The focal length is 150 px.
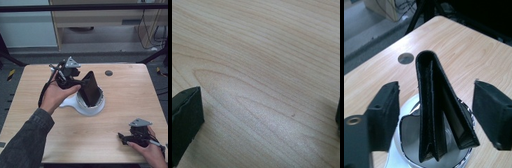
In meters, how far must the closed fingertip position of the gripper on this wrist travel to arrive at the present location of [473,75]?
0.329

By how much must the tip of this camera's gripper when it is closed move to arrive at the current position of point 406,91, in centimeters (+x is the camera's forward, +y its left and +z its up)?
(27.6, 6.0, -1.2)

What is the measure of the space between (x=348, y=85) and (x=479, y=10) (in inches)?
53.59

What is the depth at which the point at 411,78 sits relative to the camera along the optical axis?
16.35 inches

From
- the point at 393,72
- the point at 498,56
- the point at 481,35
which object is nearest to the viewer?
the point at 393,72

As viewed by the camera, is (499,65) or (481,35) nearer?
(499,65)

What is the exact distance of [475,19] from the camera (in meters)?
1.474

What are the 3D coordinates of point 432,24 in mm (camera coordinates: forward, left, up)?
(570, -16, 225)

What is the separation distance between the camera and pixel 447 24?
1.854ft

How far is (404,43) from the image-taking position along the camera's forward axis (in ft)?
1.652

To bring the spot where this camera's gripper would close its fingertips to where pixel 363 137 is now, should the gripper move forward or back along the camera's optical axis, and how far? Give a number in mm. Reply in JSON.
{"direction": "back", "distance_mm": 56}

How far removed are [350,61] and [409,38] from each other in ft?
3.101

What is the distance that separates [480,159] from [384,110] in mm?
285

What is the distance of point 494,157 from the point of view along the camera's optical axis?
29.6 cm

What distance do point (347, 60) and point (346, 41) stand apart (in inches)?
10.78

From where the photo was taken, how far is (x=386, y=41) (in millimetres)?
1422

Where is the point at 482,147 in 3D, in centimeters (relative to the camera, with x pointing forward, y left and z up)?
(30.7, -10.8, -12.7)

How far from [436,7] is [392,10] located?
472 millimetres

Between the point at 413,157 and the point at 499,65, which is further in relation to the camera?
the point at 499,65

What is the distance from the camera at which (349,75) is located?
424mm

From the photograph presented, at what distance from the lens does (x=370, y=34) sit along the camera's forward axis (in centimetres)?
147.8

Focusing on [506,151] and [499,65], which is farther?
[499,65]

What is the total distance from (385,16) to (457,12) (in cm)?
77.9

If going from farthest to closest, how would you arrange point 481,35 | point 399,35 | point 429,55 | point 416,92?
point 399,35, point 481,35, point 416,92, point 429,55

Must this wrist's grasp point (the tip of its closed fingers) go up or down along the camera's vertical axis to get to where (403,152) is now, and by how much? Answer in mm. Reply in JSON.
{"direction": "down", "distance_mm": 91}

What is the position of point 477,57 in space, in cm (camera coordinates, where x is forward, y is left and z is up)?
(45.8, -14.8, 7.8)

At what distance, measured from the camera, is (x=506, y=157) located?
296mm
